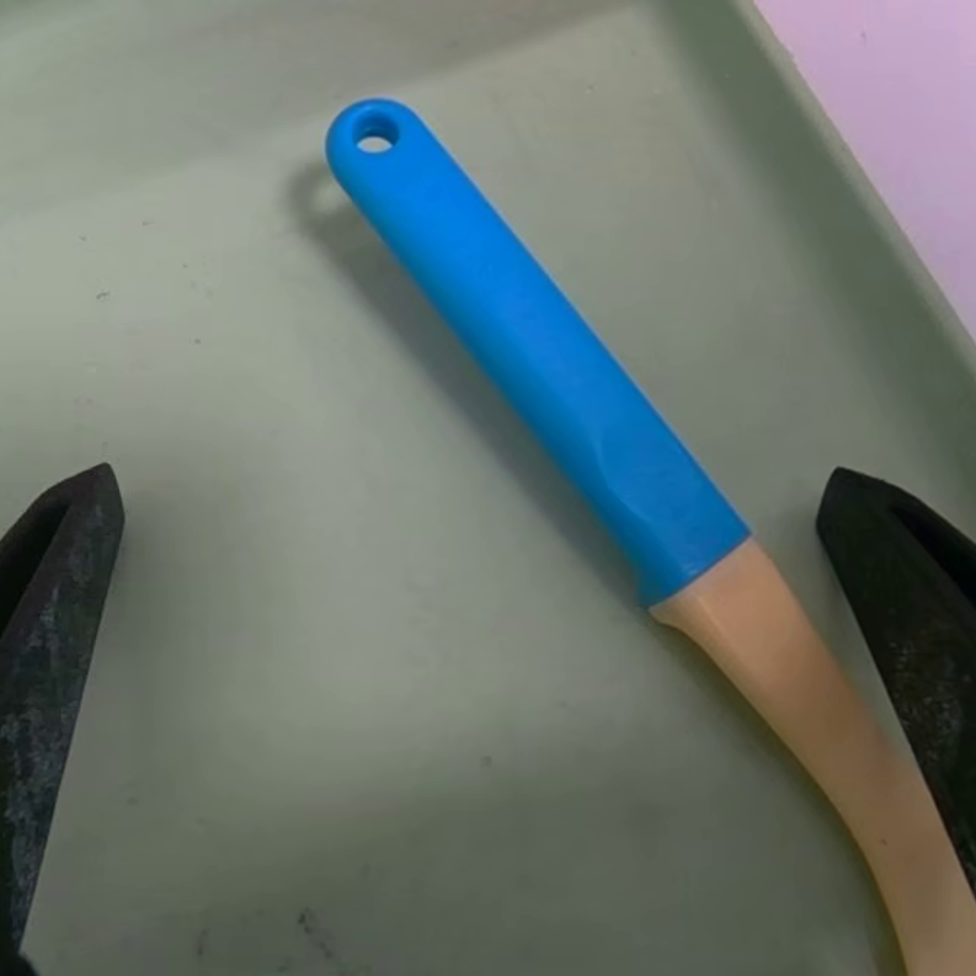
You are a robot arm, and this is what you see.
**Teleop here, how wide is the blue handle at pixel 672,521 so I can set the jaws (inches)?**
0.5 in

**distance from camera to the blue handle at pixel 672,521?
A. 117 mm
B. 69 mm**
A

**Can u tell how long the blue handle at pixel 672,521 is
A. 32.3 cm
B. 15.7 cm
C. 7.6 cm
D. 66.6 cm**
C

